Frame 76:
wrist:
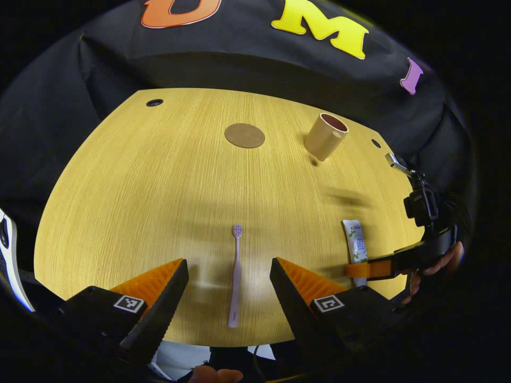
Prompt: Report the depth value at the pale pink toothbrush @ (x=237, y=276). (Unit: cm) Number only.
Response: 19.4

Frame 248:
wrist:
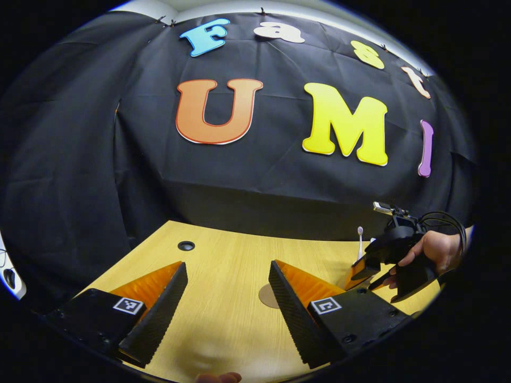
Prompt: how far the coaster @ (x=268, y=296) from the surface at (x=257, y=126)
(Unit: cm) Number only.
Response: 55.8

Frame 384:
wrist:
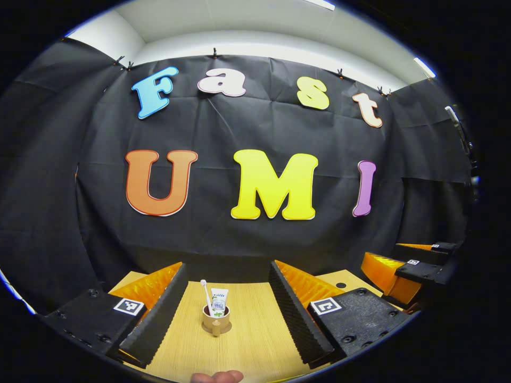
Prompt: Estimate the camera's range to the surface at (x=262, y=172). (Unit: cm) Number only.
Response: 66.9

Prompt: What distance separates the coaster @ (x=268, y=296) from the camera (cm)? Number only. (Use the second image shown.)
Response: 32.3

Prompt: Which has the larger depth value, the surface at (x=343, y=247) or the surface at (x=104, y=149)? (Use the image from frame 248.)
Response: surface at (x=343, y=247)

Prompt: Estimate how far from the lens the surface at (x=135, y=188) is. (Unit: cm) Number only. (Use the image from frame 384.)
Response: 54.7

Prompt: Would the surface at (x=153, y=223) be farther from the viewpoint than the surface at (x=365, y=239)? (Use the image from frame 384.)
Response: no

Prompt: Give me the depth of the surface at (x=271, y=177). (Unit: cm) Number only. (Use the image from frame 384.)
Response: 67.7

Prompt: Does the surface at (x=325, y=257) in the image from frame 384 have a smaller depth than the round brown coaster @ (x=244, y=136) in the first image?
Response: no

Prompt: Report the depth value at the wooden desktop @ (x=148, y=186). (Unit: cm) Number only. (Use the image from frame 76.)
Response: 23.6

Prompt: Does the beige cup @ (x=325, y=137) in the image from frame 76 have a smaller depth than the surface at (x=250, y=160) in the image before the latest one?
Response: yes

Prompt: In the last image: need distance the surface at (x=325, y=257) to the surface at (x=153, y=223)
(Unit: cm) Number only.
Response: 81.6

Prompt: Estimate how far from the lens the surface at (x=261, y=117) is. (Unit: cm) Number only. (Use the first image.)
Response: 41.5

